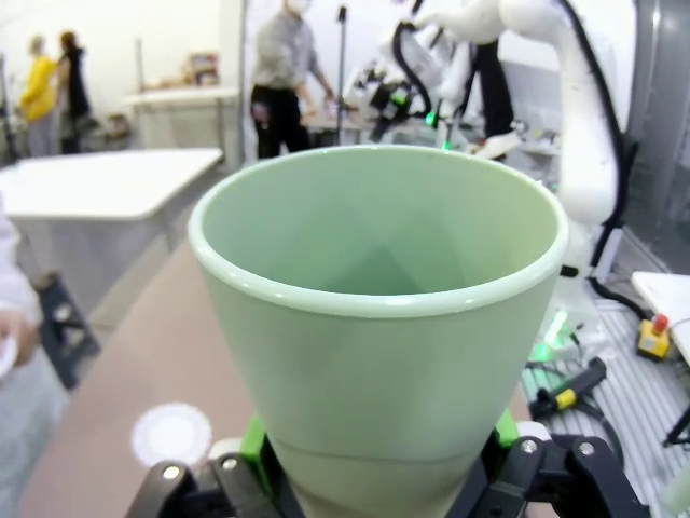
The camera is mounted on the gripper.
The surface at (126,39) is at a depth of 340.2cm.
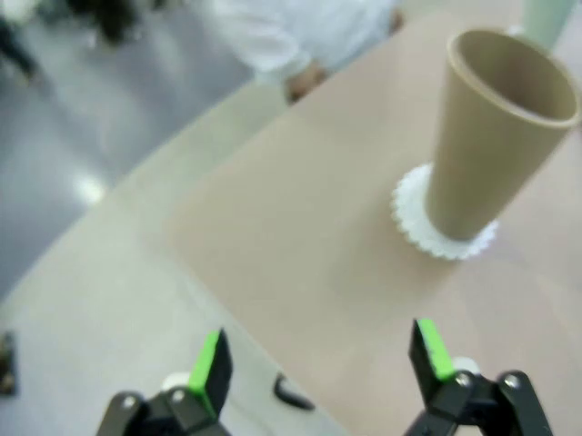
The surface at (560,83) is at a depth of 14.0cm.
